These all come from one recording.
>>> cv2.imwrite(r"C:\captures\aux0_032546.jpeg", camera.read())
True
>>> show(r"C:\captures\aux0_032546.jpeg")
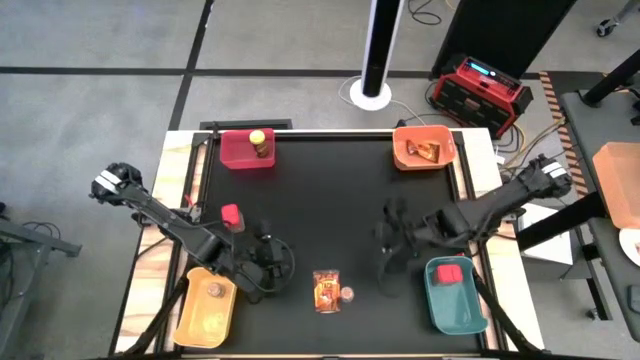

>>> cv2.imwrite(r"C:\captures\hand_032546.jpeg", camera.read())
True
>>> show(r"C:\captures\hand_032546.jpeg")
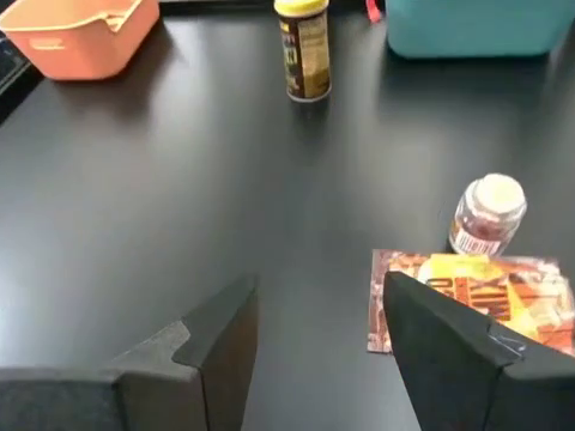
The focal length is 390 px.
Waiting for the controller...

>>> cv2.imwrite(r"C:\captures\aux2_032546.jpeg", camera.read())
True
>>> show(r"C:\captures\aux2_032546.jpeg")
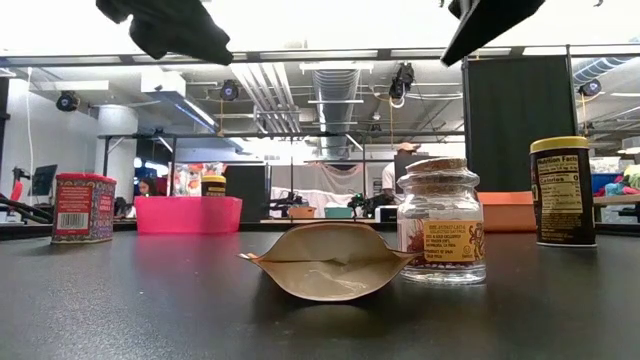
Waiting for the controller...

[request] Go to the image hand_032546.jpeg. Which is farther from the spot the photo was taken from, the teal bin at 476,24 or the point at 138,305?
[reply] The teal bin at 476,24
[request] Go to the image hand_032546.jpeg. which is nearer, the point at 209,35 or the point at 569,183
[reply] The point at 569,183
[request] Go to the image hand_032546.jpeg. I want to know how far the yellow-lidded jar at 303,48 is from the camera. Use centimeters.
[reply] Roughly 37.9 cm
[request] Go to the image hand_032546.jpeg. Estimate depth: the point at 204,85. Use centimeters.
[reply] Roughly 47.1 cm
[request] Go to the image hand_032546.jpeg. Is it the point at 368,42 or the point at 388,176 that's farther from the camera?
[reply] The point at 368,42
